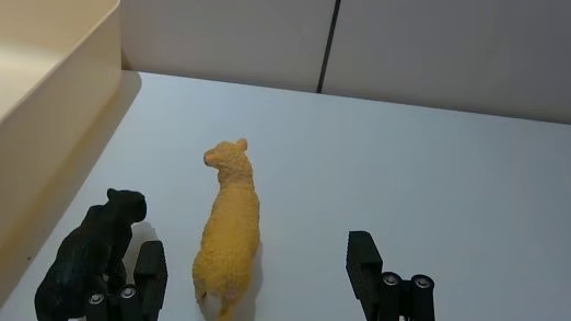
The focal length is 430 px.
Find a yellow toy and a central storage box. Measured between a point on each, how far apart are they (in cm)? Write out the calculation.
Yellow toy: pixel (228, 224), depth ≈ 20.7 cm
Central storage box: pixel (28, 190), depth ≈ 24.2 cm
Gap across the image ≈ 11.5 cm
Depth gap = 24.2 - 20.7 = 3.5 cm
Distance = √(gap across the image² + depth gap²) = √(11.5² + 3.5²) = 12.0 cm
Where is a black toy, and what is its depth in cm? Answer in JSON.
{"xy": [84, 273], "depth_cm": 18.6}
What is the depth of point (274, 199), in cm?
30.0
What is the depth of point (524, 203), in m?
0.31
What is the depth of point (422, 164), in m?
0.34
